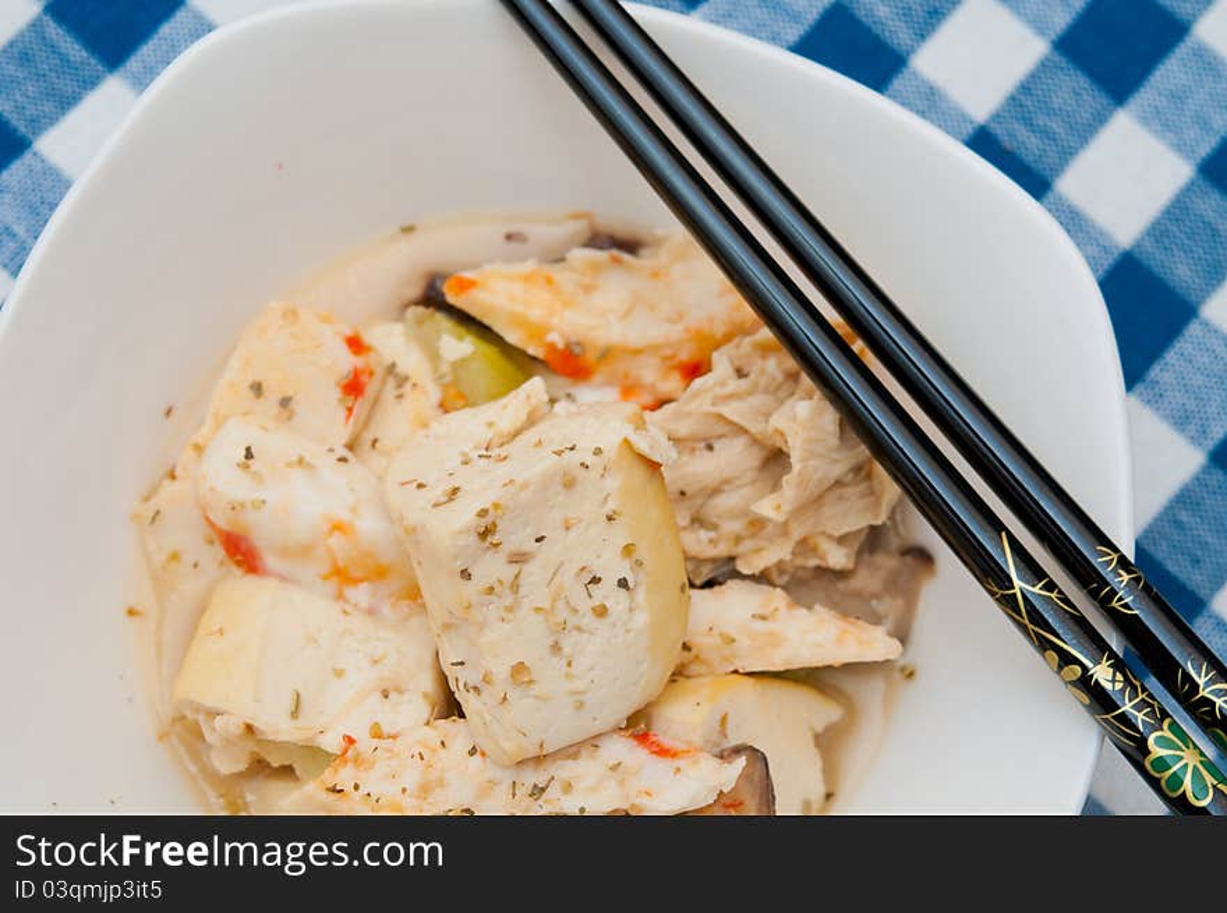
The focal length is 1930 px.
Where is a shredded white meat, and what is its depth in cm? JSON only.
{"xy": [768, 470], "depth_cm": 28.3}
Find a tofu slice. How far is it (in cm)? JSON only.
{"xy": [520, 786], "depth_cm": 26.8}
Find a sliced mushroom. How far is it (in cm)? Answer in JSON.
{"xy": [745, 788], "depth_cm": 27.1}
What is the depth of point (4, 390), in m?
0.265
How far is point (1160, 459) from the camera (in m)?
0.304
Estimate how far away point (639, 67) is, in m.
0.267
